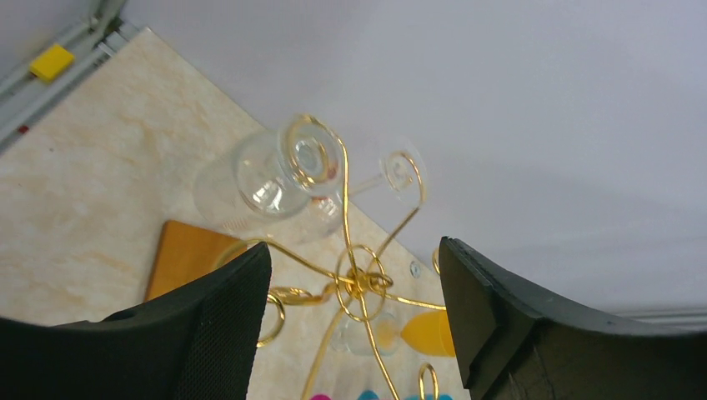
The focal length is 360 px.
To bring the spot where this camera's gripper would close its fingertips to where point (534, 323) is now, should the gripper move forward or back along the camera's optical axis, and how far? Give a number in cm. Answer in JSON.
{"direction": "back", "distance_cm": 7.8}

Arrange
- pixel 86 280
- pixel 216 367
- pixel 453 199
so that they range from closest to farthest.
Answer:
pixel 216 367 < pixel 86 280 < pixel 453 199

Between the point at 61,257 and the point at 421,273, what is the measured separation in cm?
72.5

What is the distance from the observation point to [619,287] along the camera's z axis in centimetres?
83.7

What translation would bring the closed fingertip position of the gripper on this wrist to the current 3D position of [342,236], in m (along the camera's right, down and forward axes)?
(-0.035, 0.055, 0.591)

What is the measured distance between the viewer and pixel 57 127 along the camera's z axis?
16.66 inches

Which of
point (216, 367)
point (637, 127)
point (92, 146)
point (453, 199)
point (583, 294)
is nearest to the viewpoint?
point (216, 367)

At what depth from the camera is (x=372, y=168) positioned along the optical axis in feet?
2.281

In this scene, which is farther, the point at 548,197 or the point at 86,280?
the point at 548,197

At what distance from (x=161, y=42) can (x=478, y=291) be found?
625 millimetres

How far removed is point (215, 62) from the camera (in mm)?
568

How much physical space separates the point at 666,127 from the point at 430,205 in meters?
0.395

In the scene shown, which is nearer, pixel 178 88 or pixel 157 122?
pixel 157 122

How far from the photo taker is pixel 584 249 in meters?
0.755

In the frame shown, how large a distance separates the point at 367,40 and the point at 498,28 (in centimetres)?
16.8

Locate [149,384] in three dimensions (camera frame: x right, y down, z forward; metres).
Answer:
(-0.036, 0.032, 0.061)

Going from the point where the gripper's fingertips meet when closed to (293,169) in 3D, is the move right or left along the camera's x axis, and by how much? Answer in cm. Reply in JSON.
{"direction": "left", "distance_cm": 4.2}

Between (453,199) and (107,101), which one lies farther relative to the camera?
(453,199)

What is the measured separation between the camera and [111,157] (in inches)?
18.03

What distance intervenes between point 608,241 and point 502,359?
0.789 metres

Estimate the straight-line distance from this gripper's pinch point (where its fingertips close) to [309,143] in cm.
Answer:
11.4

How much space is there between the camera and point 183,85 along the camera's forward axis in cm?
56.0

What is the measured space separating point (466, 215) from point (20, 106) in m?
0.720

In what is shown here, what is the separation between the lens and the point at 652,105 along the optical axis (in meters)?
0.476

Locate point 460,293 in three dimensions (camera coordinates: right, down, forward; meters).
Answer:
(0.033, 0.031, 0.118)

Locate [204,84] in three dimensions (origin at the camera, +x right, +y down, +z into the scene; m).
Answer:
(-0.255, -0.190, 0.589)

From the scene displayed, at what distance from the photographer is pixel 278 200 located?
25.1 cm
